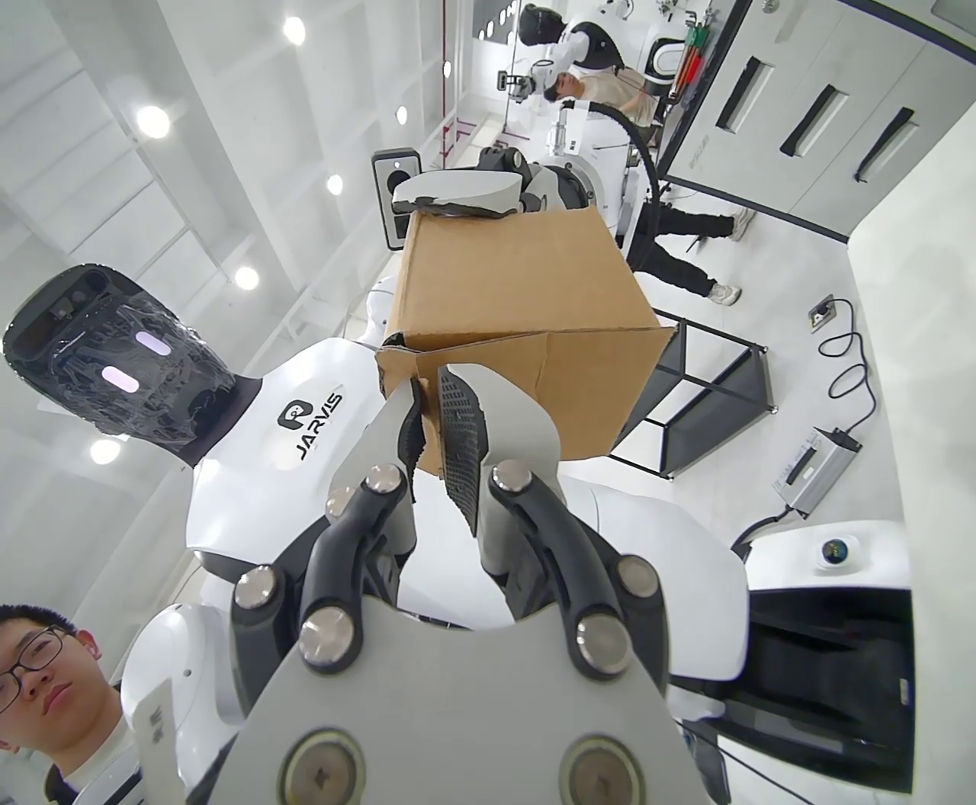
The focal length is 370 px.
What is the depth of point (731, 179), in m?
0.732
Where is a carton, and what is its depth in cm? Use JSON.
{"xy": [537, 297], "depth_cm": 15.5}
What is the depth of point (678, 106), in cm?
75.6
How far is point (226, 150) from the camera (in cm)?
355.8
